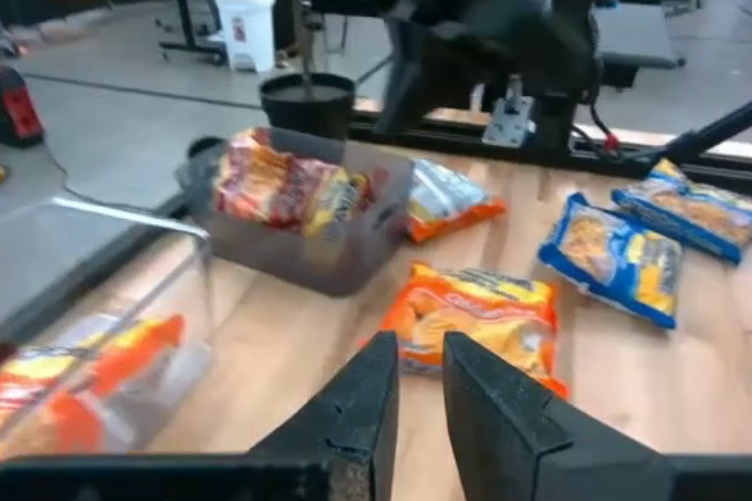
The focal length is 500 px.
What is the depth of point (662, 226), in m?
0.504
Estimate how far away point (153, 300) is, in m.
0.300
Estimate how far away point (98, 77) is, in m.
3.847
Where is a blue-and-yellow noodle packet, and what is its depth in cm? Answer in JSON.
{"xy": [613, 255], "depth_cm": 43.3}
